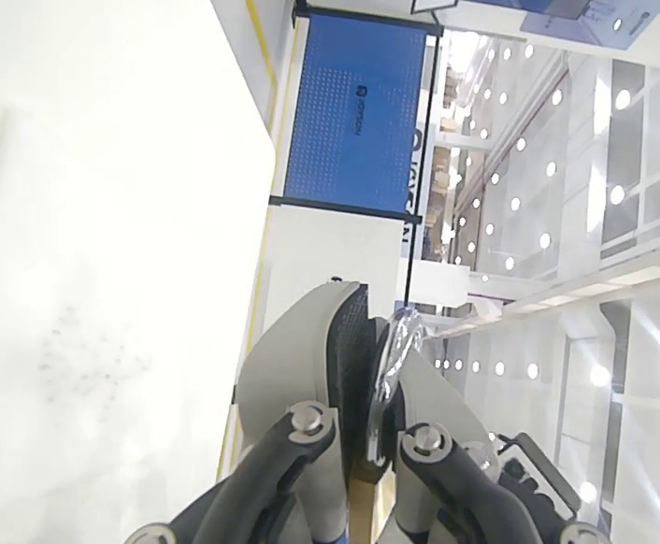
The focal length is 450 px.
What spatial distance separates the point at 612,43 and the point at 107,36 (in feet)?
12.88

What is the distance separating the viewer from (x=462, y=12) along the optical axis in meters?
3.17

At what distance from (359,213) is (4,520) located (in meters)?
3.16

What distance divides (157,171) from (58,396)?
18.5 cm

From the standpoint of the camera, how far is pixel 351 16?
3.47m

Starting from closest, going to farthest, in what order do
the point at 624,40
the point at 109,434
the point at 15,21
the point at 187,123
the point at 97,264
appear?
the point at 15,21, the point at 97,264, the point at 109,434, the point at 187,123, the point at 624,40

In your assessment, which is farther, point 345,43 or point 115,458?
point 345,43

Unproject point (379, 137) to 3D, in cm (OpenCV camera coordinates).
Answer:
(36.4, -97.2, 337.9)

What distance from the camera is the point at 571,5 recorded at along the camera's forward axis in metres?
2.48

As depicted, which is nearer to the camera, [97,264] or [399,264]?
[97,264]

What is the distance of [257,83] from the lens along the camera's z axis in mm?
2943

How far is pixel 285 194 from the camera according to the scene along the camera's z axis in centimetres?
339.8

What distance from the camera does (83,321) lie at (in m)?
0.30

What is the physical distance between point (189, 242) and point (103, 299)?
146 mm

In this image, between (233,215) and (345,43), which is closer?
(233,215)

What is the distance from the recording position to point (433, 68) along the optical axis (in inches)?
133.15

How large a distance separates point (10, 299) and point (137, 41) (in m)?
0.19

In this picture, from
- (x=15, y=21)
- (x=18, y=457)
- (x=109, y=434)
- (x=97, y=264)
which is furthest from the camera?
(x=109, y=434)

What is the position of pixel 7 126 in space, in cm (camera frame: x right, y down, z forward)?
(-15.2, -6.8, 22.8)

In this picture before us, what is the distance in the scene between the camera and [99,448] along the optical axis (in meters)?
0.34

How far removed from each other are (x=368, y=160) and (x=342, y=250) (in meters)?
0.68

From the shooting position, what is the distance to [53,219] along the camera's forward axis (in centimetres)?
26.9

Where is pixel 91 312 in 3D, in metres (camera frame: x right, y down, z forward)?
(-0.160, 0.028, 0.313)
